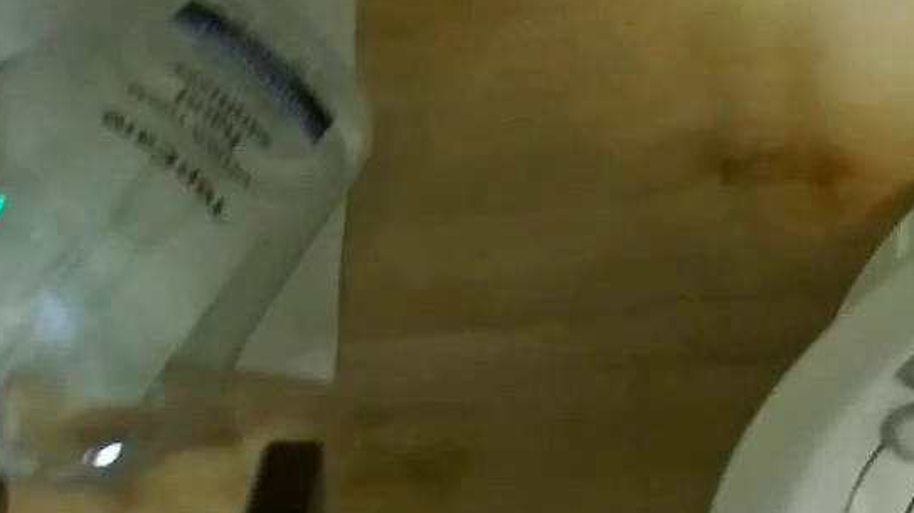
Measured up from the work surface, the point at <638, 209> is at 0 millimeters.
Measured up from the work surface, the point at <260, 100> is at 62 millimeters.
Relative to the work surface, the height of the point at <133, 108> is 102 millimeters.
